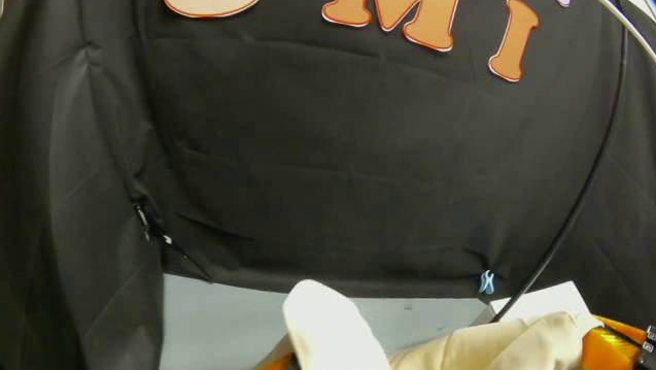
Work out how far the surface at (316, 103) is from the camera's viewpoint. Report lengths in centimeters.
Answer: around 75.5 centimeters
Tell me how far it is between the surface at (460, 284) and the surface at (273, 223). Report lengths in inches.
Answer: around 34.6 inches
